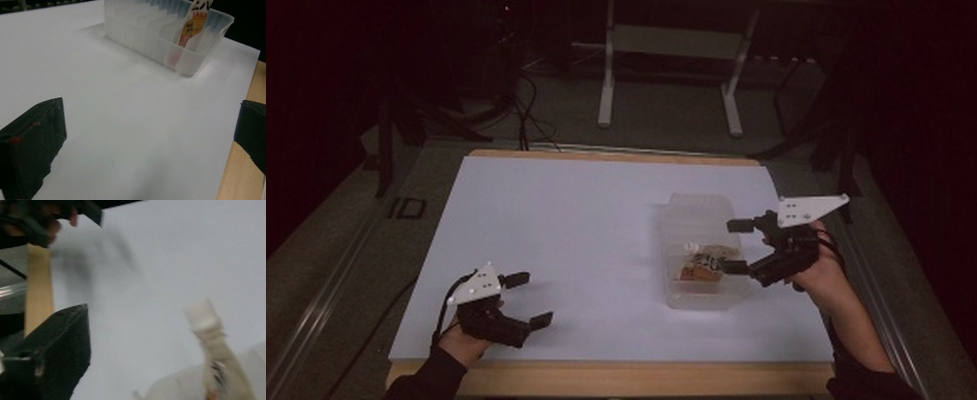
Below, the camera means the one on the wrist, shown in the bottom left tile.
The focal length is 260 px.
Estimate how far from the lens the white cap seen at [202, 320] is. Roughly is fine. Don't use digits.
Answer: one hundred fifty millimetres
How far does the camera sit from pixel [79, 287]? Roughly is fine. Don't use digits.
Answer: four hundred fifty millimetres
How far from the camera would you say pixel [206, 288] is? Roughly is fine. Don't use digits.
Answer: three hundred ninety-eight millimetres
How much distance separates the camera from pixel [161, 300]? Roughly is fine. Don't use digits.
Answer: three hundred ninety-seven millimetres
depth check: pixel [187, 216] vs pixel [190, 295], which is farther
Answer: pixel [187, 216]
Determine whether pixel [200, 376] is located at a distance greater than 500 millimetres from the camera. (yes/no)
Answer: no
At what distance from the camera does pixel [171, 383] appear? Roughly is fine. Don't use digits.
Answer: two hundred forty-seven millimetres
